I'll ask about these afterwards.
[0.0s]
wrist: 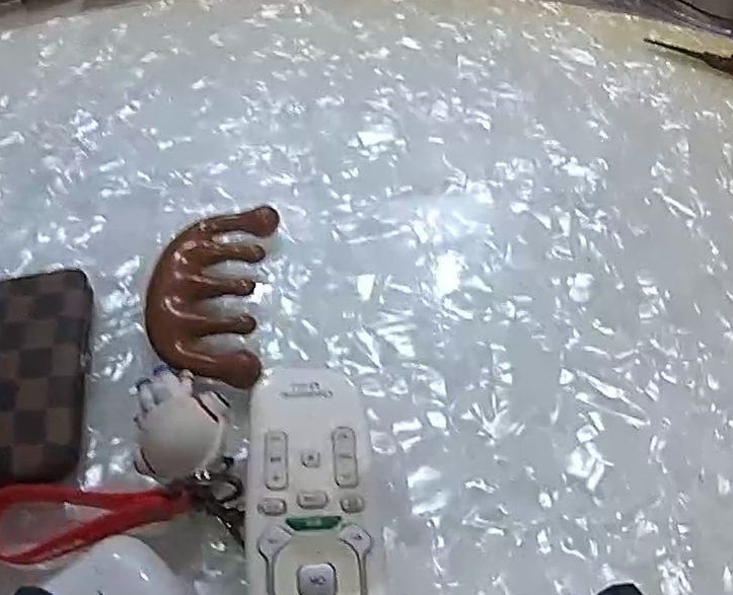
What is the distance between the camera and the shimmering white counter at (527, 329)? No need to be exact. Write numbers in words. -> Twenty-nine centimetres
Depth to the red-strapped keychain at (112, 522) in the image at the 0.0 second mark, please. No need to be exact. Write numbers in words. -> Twenty centimetres
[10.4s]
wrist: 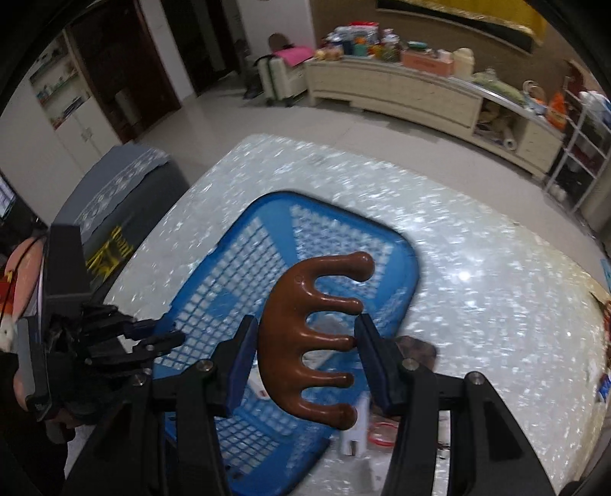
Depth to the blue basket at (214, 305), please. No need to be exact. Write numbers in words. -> Twenty-four centimetres
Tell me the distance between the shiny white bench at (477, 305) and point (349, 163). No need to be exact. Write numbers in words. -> Thirty-six centimetres
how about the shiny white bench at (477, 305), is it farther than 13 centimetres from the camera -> Yes
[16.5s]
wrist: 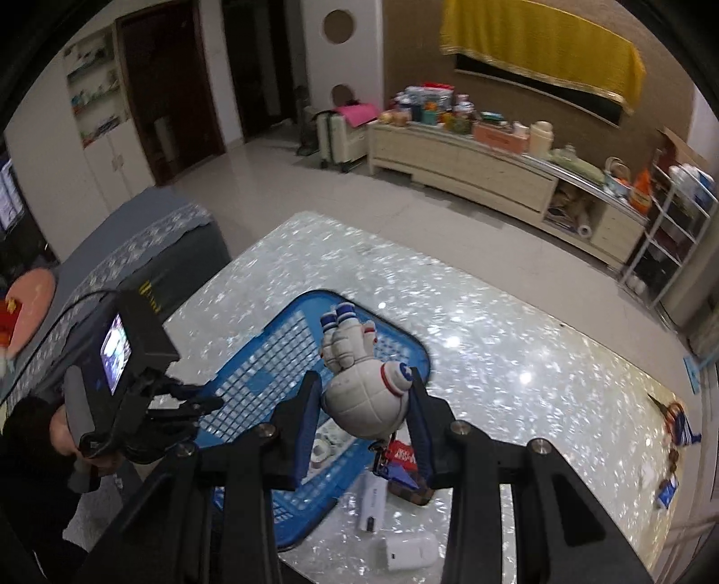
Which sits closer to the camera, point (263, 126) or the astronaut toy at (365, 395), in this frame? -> The astronaut toy at (365, 395)
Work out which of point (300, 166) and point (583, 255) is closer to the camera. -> Point (583, 255)
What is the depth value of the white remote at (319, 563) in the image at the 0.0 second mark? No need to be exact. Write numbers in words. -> Nineteen centimetres
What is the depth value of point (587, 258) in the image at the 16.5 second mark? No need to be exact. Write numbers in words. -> One hundred twenty-five centimetres
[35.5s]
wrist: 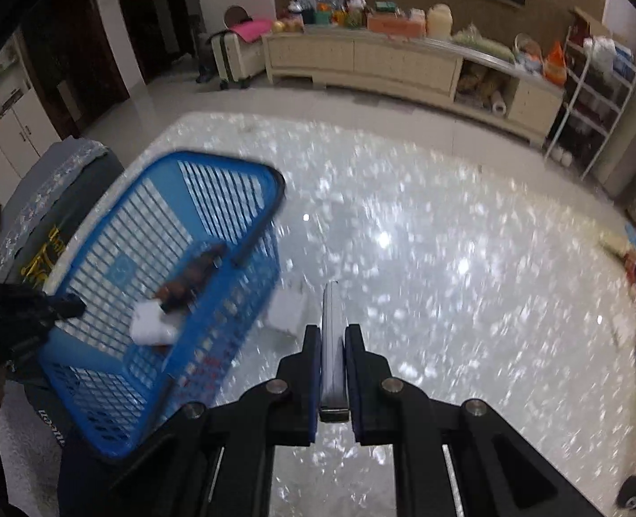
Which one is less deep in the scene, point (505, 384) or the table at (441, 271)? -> Point (505, 384)
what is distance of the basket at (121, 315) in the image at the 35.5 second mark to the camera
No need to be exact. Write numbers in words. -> Twenty-eight centimetres
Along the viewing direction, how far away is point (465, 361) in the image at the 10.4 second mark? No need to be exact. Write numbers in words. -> Twenty-five centimetres
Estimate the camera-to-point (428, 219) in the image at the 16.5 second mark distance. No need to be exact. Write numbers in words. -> One hundred forty-seven centimetres
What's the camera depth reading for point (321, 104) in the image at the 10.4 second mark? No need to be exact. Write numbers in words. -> One hundred fifty-six centimetres
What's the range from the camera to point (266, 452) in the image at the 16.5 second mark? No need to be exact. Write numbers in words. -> Seven centimetres
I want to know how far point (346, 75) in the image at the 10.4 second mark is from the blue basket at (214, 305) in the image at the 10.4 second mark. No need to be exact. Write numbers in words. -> One hundred sixty-four centimetres
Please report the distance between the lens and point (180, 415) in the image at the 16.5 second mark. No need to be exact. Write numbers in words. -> Twenty centimetres
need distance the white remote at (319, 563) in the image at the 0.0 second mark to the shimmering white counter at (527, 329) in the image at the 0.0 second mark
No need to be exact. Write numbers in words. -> Fifteen centimetres
